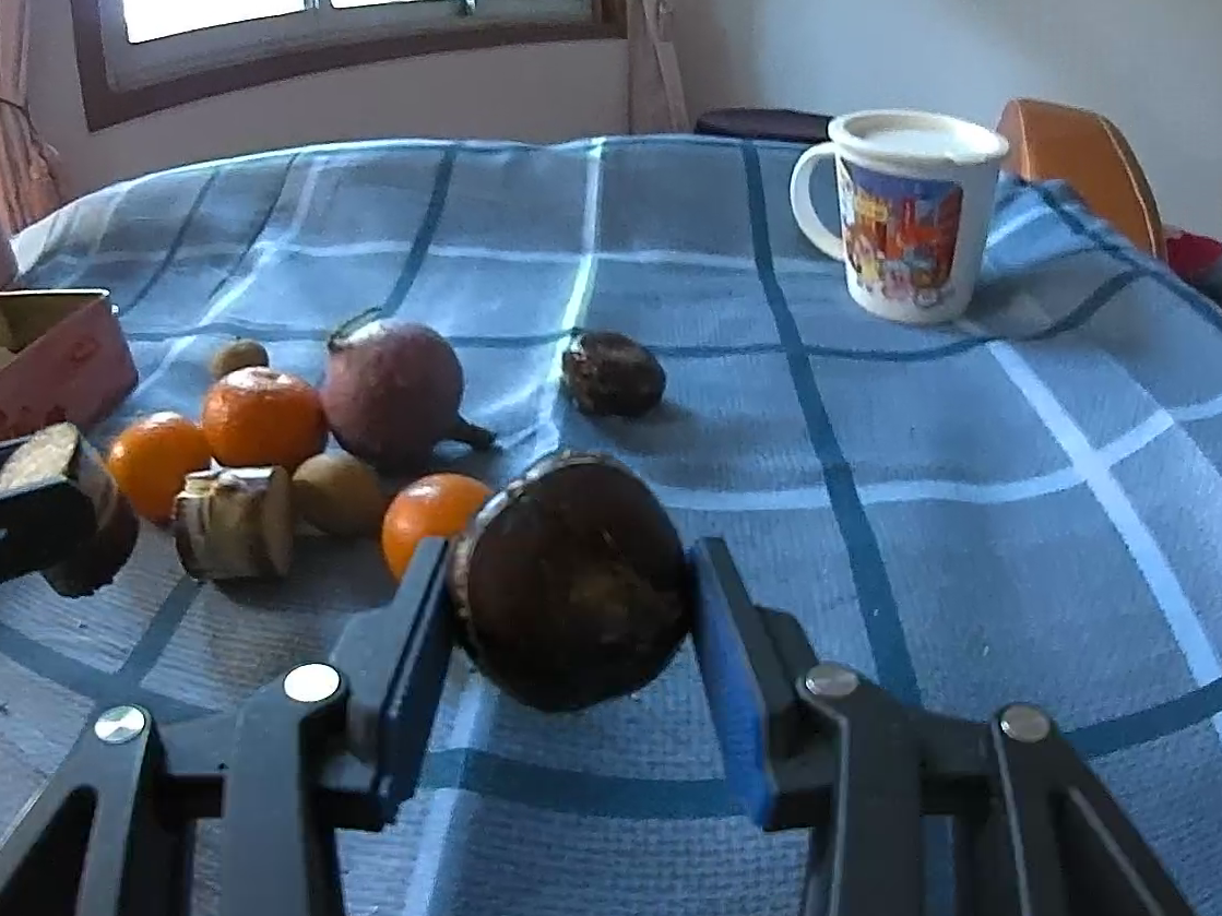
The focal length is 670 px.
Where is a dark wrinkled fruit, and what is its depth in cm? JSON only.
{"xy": [566, 575], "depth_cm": 10.1}
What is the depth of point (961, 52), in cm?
180.0
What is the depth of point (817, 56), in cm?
214.4
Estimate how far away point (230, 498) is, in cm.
17.0
